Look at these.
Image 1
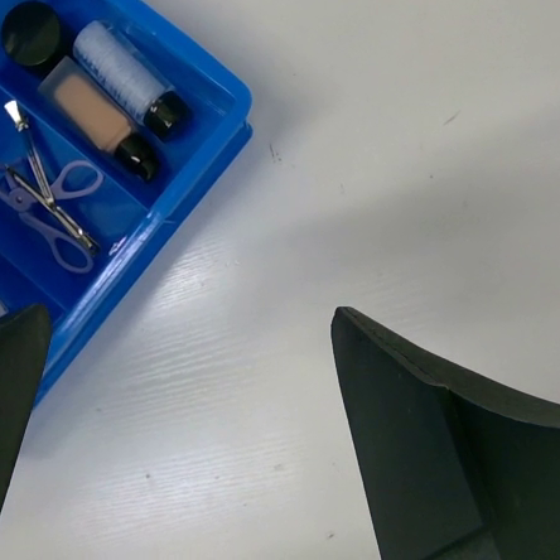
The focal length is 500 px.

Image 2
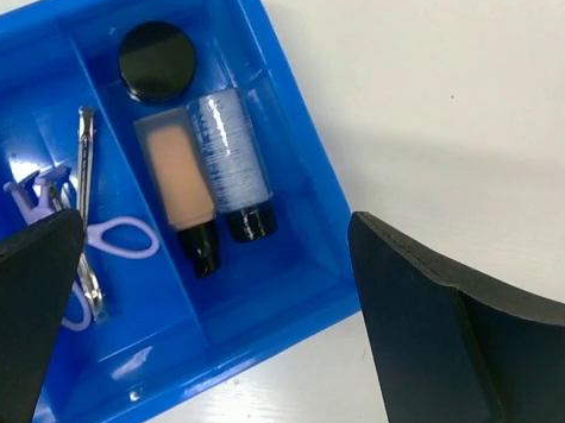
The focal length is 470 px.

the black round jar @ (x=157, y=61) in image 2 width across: 4.3 cm
